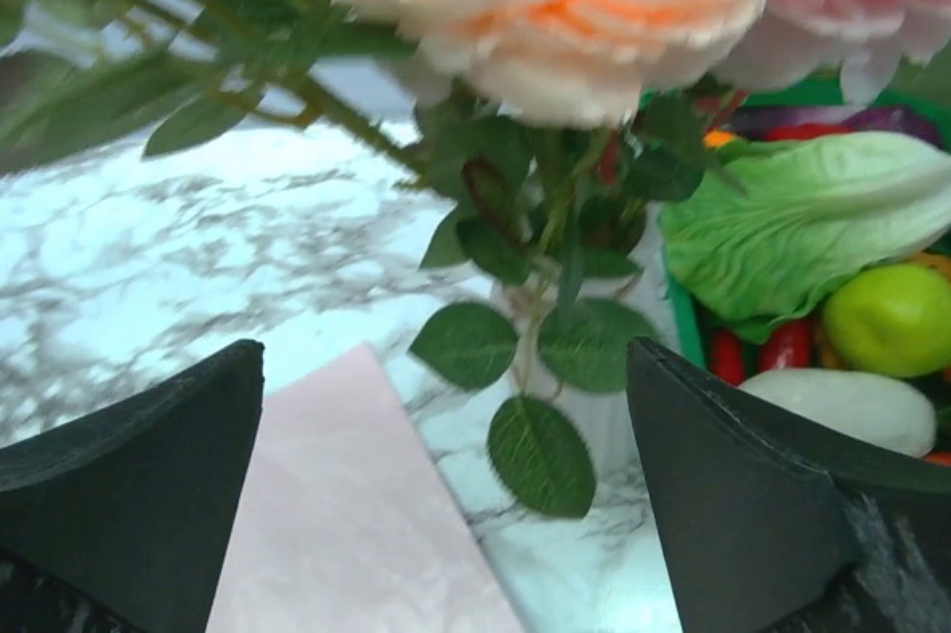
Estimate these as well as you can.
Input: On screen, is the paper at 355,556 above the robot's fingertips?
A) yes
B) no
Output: B) no
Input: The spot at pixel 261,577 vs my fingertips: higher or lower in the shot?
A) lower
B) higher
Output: A) lower
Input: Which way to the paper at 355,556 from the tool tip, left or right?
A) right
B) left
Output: B) left
